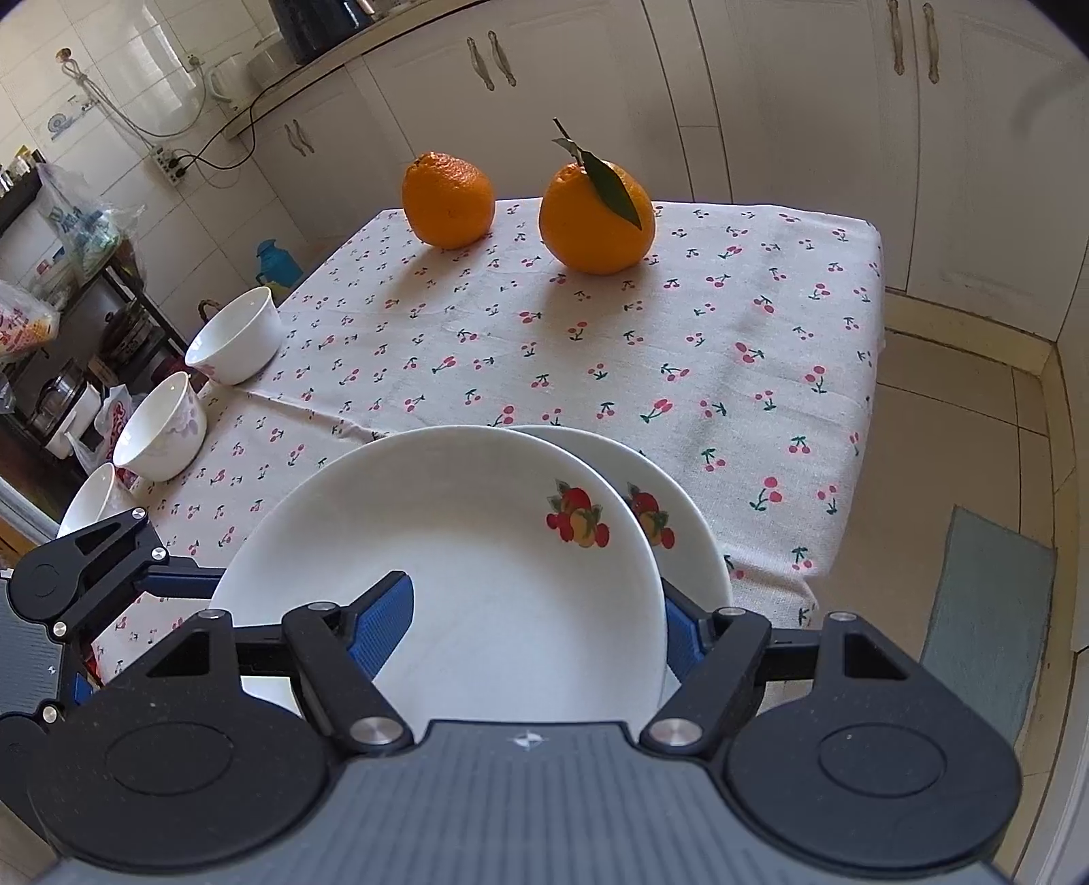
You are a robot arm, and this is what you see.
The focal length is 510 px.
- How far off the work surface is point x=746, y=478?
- 0.0 in
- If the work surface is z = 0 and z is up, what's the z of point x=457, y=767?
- 5.7 in
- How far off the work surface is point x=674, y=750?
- 5.2 in
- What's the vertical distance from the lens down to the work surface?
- 7.9 in
